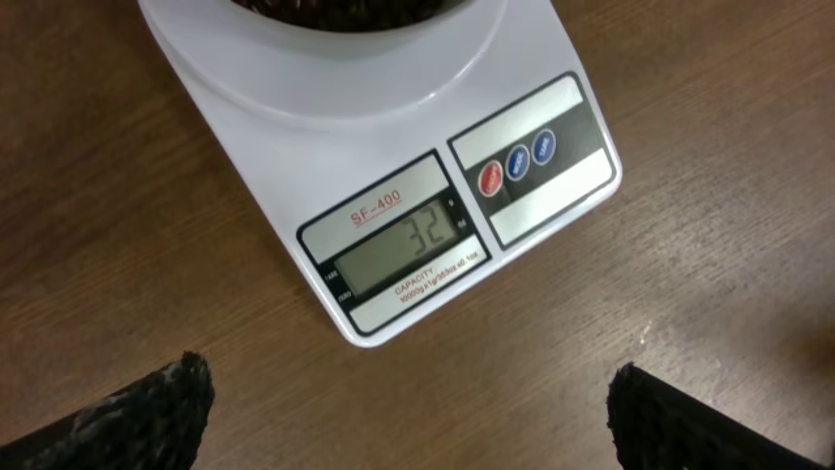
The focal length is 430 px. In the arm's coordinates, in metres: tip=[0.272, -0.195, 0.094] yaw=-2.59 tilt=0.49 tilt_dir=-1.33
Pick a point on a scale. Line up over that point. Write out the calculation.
Scale: pixel (415, 139)
Spot straight below the gripper: (383, 315)
Error right in the picture ≈ 0.013 m
Error up in the picture ≈ 0.074 m
Picture right, in the arm's axes = (cos(yaw), sin(yaw)) = (cos(-2.59), sin(-2.59)) = (-0.852, -0.524)
Picture up, in the arm's axes = (-sin(yaw), cos(yaw)) = (0.524, -0.852)
Move = error right × picture right + error up × picture up = 0.013 × (-0.852, -0.524) + 0.074 × (0.524, -0.852) = (0.028, -0.070) m
New position = tip + move = (0.272, -0.195) + (0.028, -0.070) = (0.300, -0.265) m
Length of the move = √(0.028² + (-0.070)²) = 0.075 m
Lined up before moving (within 0.02 m)? 0.075 ≥ 0.02, so no
